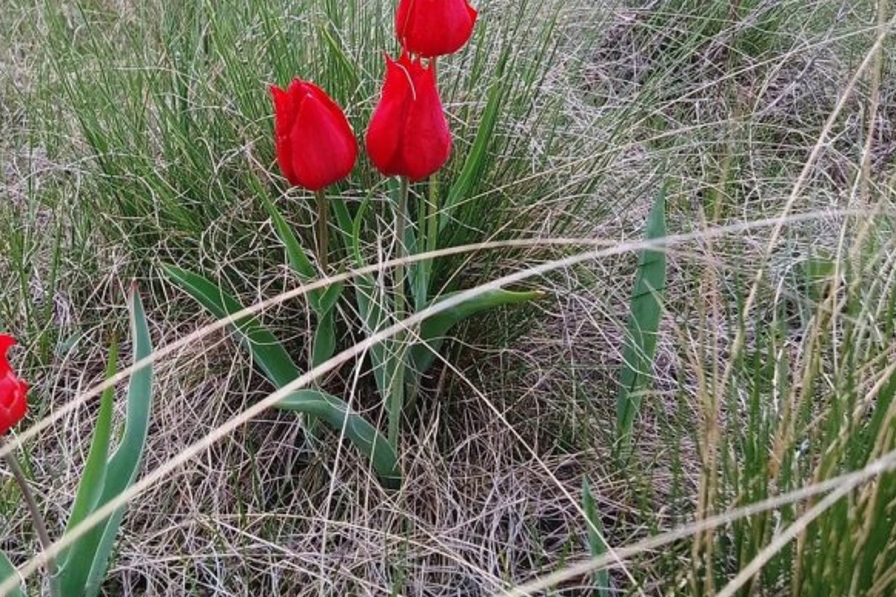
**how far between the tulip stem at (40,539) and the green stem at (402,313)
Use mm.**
Just about 201 mm.

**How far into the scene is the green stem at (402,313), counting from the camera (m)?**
Roughly 0.709 m from the viewpoint.

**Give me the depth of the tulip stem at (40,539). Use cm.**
Approximately 65.8 cm.

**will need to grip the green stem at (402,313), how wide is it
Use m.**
My estimate is 0.005 m.

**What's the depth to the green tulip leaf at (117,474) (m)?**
The camera is 0.653 m from the green tulip leaf at (117,474).

